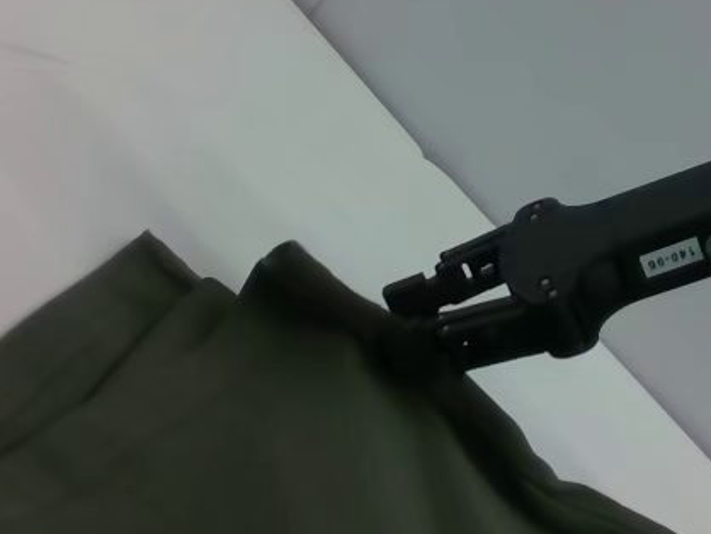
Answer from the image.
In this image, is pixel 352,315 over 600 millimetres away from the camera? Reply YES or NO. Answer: NO.
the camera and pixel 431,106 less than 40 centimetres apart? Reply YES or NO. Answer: NO.
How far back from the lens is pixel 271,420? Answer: That's 37.4 centimetres.
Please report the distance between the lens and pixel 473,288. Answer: It's about 42.6 centimetres away.
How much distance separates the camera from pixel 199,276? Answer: 42.1 centimetres from the camera.
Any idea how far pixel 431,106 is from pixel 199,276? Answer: Roughly 51.2 centimetres.
